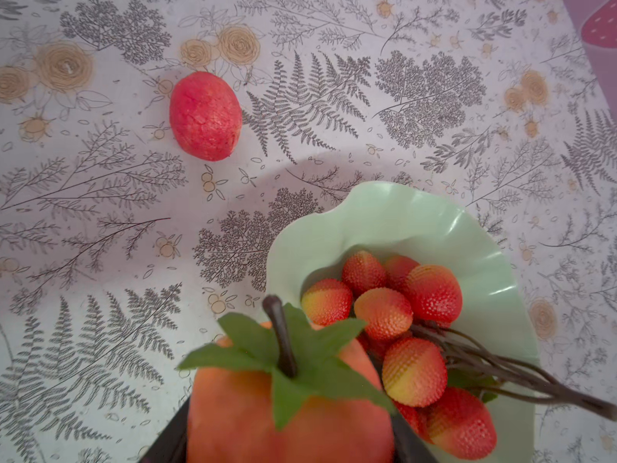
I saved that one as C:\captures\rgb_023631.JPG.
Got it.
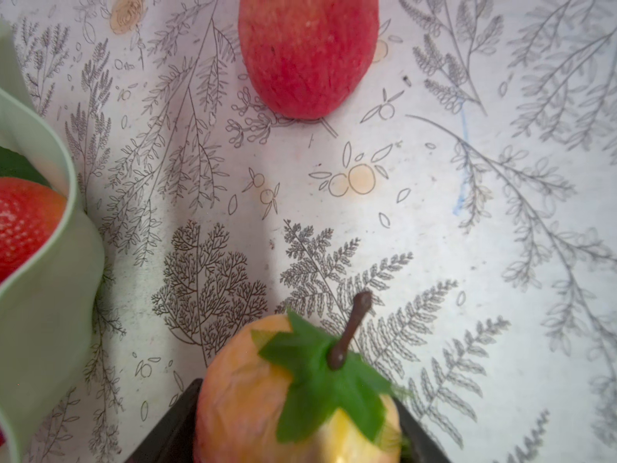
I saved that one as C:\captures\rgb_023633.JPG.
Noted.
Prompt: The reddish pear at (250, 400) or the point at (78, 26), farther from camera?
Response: The farther one is the point at (78, 26).

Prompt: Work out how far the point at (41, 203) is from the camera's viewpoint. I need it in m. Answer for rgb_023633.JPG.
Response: The depth is 0.097 m.

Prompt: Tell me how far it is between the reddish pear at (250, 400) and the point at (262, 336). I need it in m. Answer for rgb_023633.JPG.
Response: They're about 0.016 m apart.

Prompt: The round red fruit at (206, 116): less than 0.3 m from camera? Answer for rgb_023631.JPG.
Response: yes

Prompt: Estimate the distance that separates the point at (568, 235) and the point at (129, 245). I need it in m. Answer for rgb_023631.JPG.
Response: I'd say 0.459 m.

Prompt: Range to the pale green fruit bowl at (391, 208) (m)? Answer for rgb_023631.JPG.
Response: Its depth is about 0.204 m.

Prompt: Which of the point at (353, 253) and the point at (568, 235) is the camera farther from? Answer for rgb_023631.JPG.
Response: The point at (568, 235) is the more distant one.

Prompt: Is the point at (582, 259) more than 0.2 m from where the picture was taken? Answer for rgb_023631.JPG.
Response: yes

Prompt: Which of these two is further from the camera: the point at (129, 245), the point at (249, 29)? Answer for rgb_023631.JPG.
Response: The point at (249, 29) is further away.

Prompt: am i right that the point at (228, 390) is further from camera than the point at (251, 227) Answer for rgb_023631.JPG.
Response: no

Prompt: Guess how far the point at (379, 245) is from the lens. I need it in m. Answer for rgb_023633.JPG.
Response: The point at (379, 245) sits about 0.110 m away.

